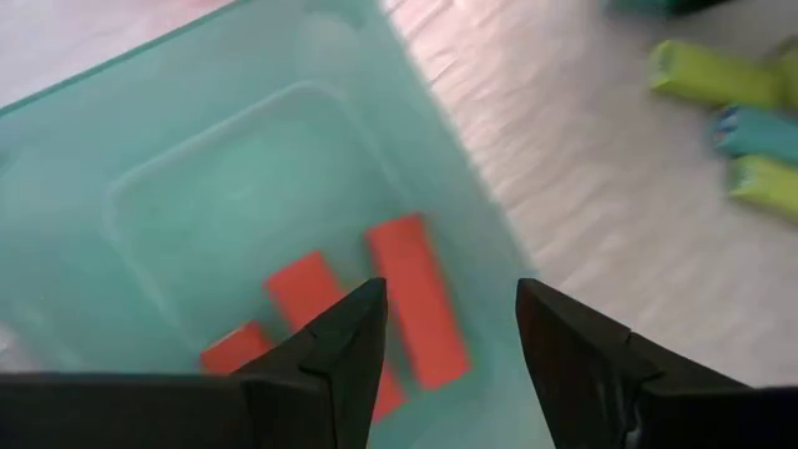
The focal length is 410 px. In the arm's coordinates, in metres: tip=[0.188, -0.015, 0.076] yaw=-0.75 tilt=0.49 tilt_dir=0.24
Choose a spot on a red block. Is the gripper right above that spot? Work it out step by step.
Red block: pixel (400, 247)
Where the gripper would land: (376, 279)
Error right in the image ≈ 0.004 m
Error up in the image ≈ 0.015 m
Image right, in the arm's axes = (cos(yaw), sin(yaw)) = (cos(-0.75), sin(-0.75)) = (0.732, -0.682)
Image up, in the arm's axes = (-sin(yaw), cos(yaw)) = (0.682, 0.732)
Move = error right × image right + error up × image up = 0.004 × (0.732, -0.682) + 0.015 × (0.682, 0.732) = (0.013, 0.008) m
Goal = tip + move = (0.188, -0.015) + (0.013, 0.008) = (0.201, -0.007) m
Distance to move = √(0.013² + 0.008²) = 0.015 m
Lined up (within 0.02 m)? 0.015 < 0.02, so yes
